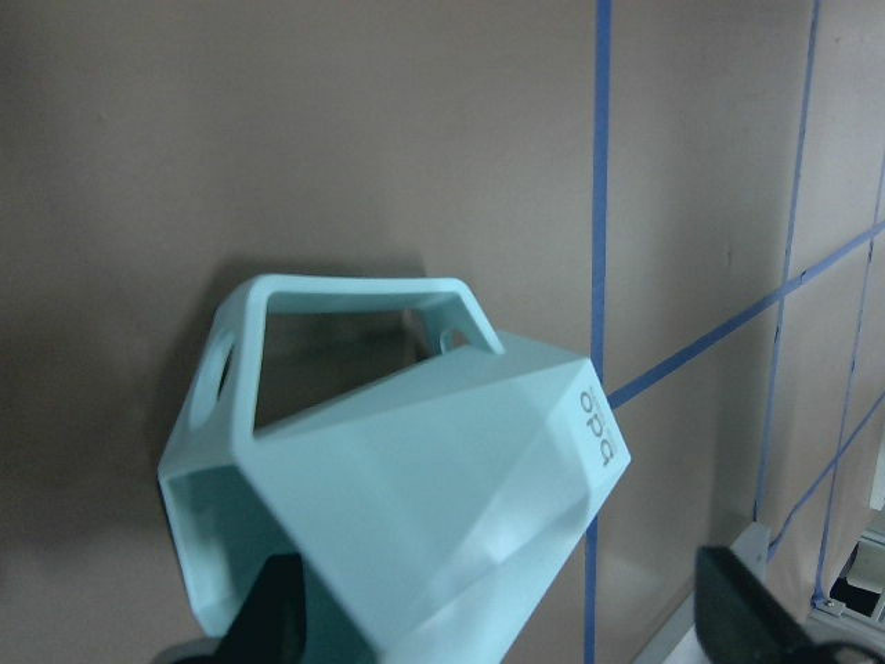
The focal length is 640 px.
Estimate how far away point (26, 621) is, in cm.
13.7
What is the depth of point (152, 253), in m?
0.14
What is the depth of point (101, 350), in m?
0.14
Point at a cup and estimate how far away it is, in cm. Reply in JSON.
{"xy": [415, 484], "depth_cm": 13.1}
